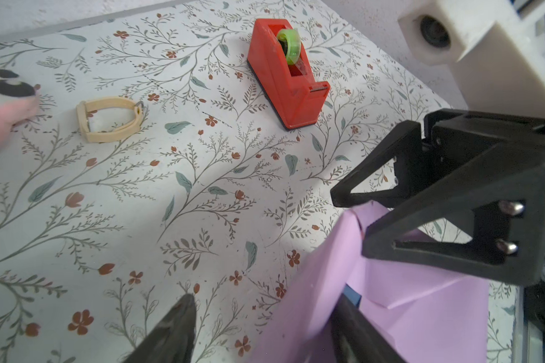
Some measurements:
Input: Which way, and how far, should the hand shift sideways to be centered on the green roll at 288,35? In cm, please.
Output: 3.7 centimeters right
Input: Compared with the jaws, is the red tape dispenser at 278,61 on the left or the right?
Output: right
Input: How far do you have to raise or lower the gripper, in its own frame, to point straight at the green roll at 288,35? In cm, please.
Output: 13.2 centimeters up
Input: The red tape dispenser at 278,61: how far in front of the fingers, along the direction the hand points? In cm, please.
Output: 27.7 centimeters
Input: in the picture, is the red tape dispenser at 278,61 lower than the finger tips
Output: no
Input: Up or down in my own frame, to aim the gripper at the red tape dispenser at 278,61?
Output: up
